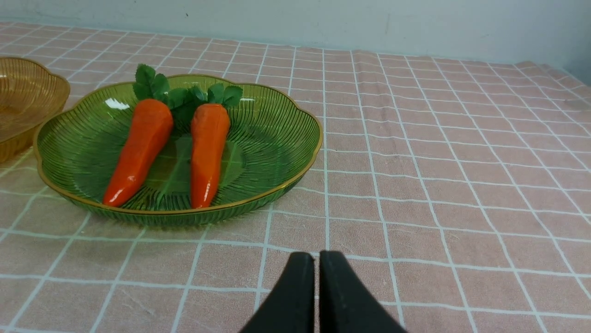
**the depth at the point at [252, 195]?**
roughly 37.7 centimetres

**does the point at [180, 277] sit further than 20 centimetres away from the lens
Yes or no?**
yes

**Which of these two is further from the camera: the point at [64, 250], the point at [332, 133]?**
the point at [332, 133]

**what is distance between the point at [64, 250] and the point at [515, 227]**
roughly 36.8 centimetres

